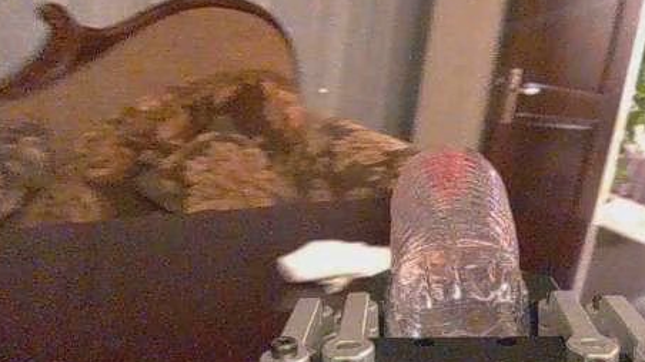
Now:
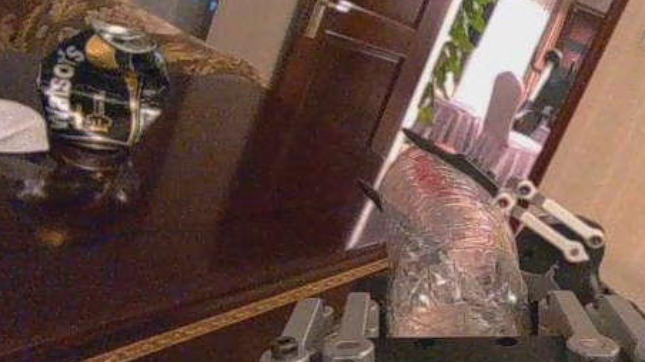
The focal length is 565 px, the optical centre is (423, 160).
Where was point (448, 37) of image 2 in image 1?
[634, 92]
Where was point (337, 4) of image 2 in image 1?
[525, 88]
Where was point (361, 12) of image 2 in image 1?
[549, 89]
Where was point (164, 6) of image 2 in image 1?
[371, 118]
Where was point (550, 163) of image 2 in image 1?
out of view
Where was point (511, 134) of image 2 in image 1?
out of view
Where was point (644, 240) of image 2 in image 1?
out of view
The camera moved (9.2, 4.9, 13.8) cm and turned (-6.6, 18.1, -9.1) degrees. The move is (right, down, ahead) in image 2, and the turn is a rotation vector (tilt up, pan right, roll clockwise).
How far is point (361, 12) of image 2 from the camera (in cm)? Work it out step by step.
In image 1: (549, 89)
Lens distortion: small
Corrected for the turn = (549, 89) rotated by (6.6, -18.1, 9.1) degrees = (384, 31)
Parallax in x = 384 − 361 = 23 px
Pixels from centre = 384 − 423 = -39 px
Depth = (focal length × move right − pixels from centre × move ahead) / parallax = (565 × 9.2 − (-39) × 13.8) / 23 = (5198 − (-538.2)) / 23 = 5736.2 / 23 = 249.4 cm
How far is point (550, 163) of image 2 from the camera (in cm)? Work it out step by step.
In image 1: out of view, so can't triangulate
Depth ≈ 262.6 cm
